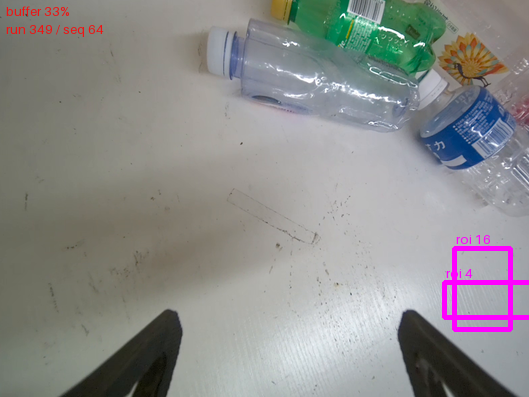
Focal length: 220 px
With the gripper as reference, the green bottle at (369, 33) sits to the right.
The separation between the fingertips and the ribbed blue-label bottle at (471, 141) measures 8.5 in.
